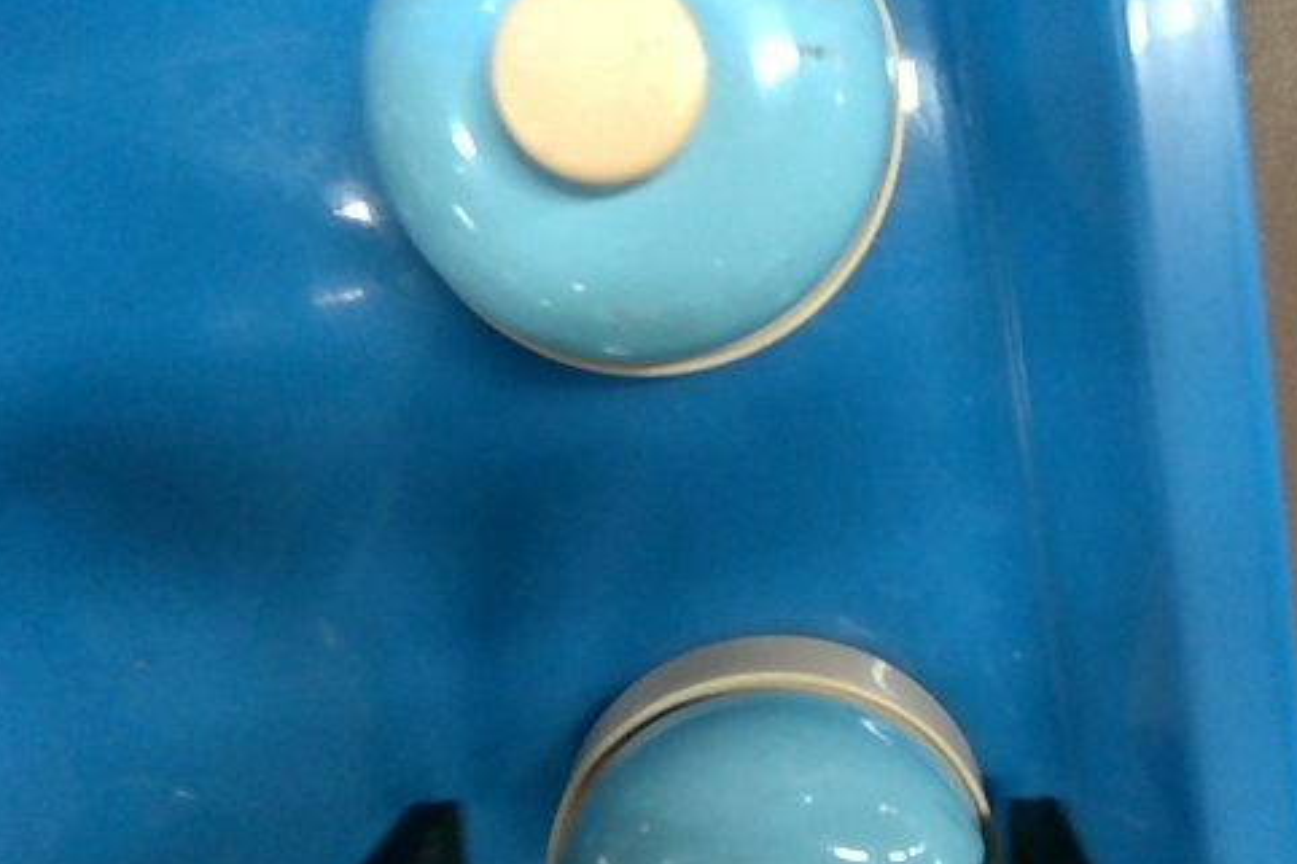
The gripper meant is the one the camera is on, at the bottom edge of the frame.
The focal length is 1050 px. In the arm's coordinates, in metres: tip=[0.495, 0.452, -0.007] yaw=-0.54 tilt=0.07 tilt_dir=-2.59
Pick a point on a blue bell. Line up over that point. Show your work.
Blue bell: pixel (773, 862)
Going straight down, the gripper lands at: (734, 827)
Error right in the picture ≈ 0.008 m
Error up in the picture ≈ 0.019 m, ignoring height (the point only appears below the landing spot because of the viewpoint)
Picture right, in the arm's axes = (cos(yaw), sin(yaw)) = (cos(-0.54), sin(-0.54)) = (0.858, -0.514)
Picture up, in the arm's axes = (-sin(yaw), cos(yaw)) = (0.514, 0.858)
Move = error right · picture right + error up · picture up = 0.008 · (0.858, -0.514) + 0.019 · (0.514, 0.858) = (0.017, 0.012) m
New position = tip + move = (0.495, 0.452) + (0.017, 0.012) = (0.512, 0.464) m
Distance to move = √(0.017² + 0.012²) = 0.021 m
Already lined up (within 0.02 m)? 0.021 ≥ 0.02, so no
